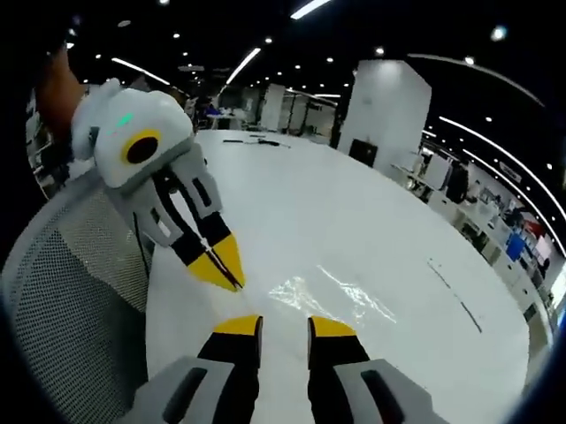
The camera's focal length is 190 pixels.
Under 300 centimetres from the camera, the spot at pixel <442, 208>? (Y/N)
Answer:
Y
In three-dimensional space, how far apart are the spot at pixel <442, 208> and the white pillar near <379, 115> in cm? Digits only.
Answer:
134.5
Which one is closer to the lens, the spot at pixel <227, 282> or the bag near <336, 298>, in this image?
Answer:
spot at pixel <227, 282>
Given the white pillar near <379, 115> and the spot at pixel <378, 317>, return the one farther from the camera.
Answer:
white pillar near <379, 115>
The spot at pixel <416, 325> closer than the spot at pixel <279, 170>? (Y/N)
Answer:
Y
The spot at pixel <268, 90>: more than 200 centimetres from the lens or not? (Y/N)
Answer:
Y
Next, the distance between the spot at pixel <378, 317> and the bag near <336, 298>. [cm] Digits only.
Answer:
7.4
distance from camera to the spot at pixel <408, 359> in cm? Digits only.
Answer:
16.5
